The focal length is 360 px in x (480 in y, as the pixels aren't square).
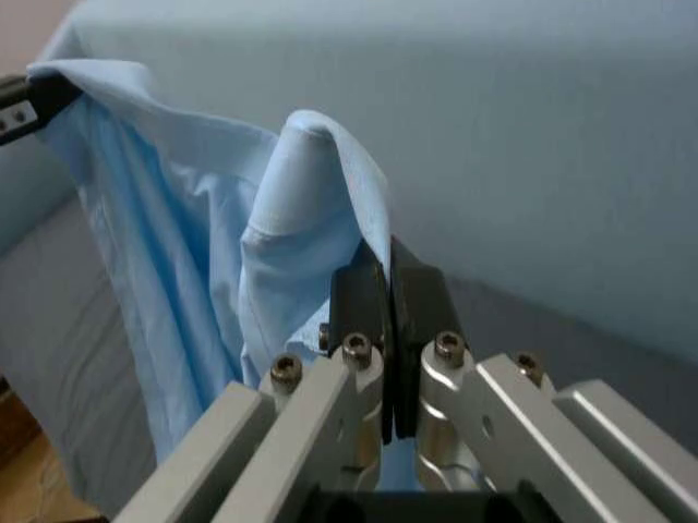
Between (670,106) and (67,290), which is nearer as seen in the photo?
(670,106)

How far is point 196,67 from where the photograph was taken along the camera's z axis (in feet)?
2.648

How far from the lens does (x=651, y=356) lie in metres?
0.514

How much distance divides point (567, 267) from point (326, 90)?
448mm

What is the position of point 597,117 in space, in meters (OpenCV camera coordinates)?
(0.304, -0.134, 0.425)

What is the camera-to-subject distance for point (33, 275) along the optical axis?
2.965 ft

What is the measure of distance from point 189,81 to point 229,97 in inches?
5.57

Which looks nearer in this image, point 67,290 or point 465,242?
point 465,242

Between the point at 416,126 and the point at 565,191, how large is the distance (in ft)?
0.738

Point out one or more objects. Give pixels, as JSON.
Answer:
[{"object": "cloth", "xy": [295, 218]}]

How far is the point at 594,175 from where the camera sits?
45.2 cm

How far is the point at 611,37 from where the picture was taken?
0.413 meters

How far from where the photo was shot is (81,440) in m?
0.620

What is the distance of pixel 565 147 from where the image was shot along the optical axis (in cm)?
45.8

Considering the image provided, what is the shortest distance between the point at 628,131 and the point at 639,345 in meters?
0.260

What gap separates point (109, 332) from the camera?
0.744 meters

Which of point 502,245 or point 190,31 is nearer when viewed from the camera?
point 502,245

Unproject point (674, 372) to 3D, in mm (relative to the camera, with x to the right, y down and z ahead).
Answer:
(462, 113, 494)
